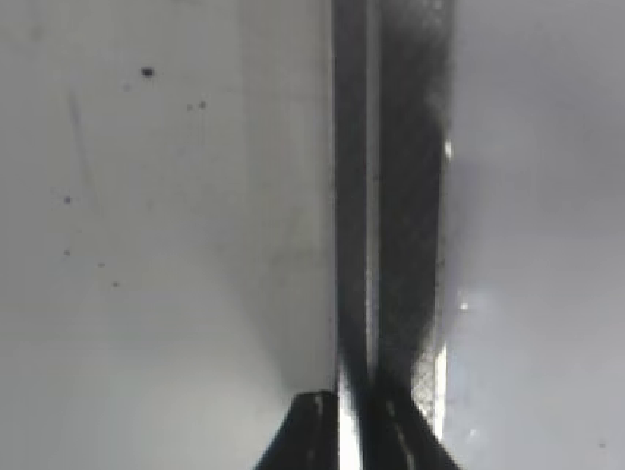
Between pixel (189, 362) and pixel (376, 19), the one that comes first in depth is pixel (376, 19).
The z-distance from the camera to pixel (532, 195) is 0.108 m.
Pixel (407, 406) lies at roughly 0.112 m from the camera.
The distance from the camera to pixel (37, 403) comes out to 0.121 m.
Between pixel (532, 195) and pixel (407, 406), the distance is 0.038 m.
The depth at pixel (277, 114) is 0.105 m.
Along the camera's viewing axis, pixel (554, 306) is 0.115 m out.
The distance separating pixel (554, 306) and pixel (277, 114) is roughly 0.053 m.
